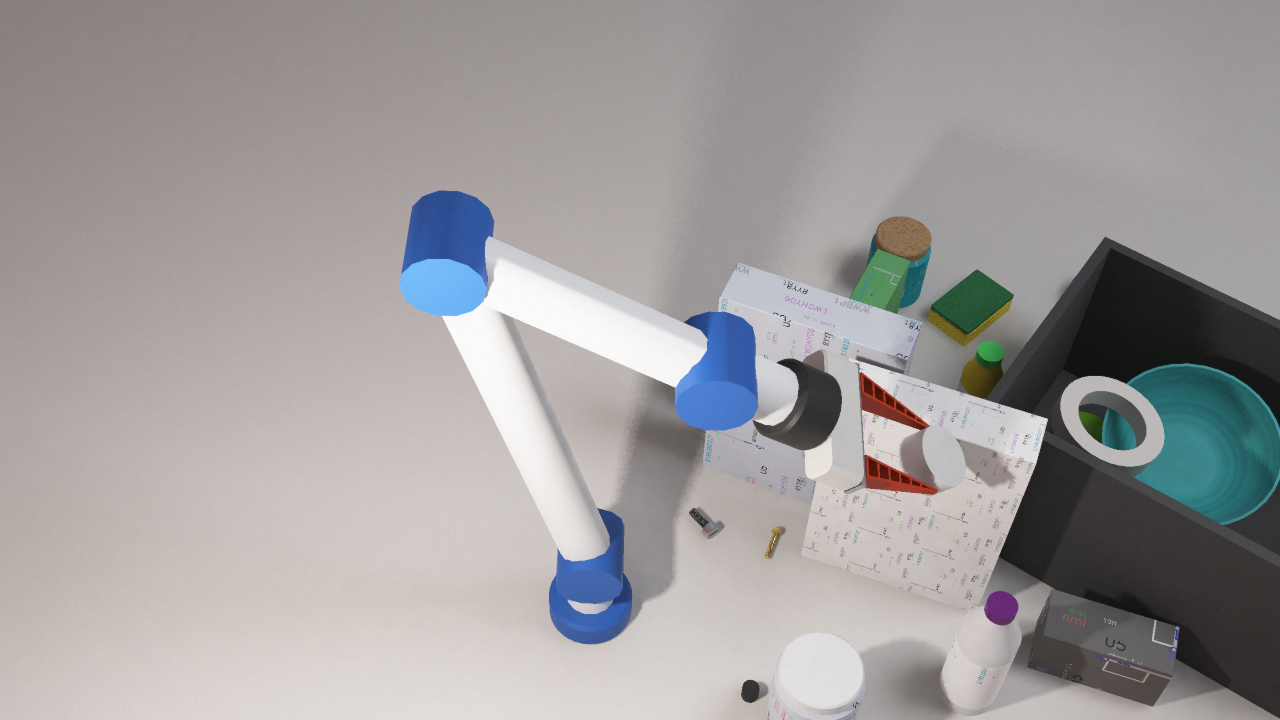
**I'd like the distance from the camera to the bowl at <1206, 440>. Round it.**
Maybe 1.6 metres.

**Tell me the distance from the camera to the spot at pixel <275, 355>. Round it.**
Roughly 1.8 metres.

**Say the depth of the box at <940, 527>. Round it.**
About 1.5 metres.

**Which object, the spot at pixel <1082, 597> or the spot at pixel <1263, 12>, has more distance to the camera?**
The spot at pixel <1263, 12>, it's more distant.

**between the spot at pixel <1197, 617> and the spot at pixel <936, 375> which is further from camera**
The spot at pixel <936, 375> is further away.

